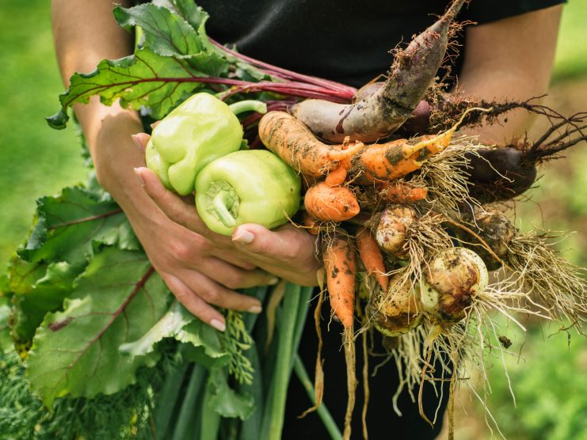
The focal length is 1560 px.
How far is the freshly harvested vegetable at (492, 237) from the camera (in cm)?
114.0
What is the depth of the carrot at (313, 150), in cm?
111.1
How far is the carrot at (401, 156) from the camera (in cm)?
109.6
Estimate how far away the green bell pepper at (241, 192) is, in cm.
109.7
